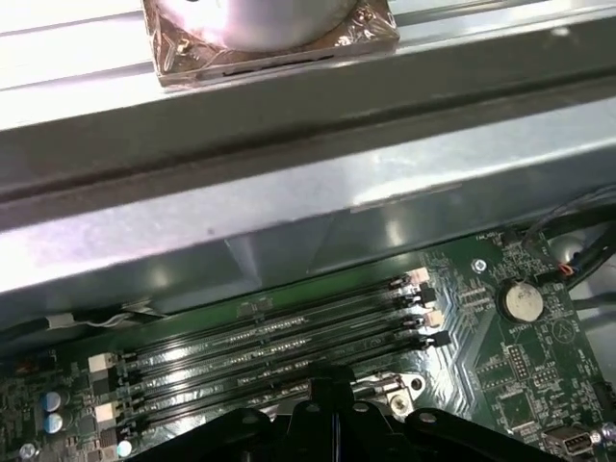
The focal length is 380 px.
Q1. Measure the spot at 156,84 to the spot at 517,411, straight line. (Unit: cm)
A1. Estimated: 28.1 centimeters.

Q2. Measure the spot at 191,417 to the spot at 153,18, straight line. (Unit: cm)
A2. Estimated: 24.0 centimeters.

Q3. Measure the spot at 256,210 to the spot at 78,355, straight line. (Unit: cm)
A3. Estimated: 18.1 centimeters.

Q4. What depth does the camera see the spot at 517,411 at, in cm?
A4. Depth: 19.0 centimeters.

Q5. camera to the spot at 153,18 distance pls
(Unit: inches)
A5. Looks like 9.6 inches.

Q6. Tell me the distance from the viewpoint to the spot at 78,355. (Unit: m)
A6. Approximately 0.181 meters.

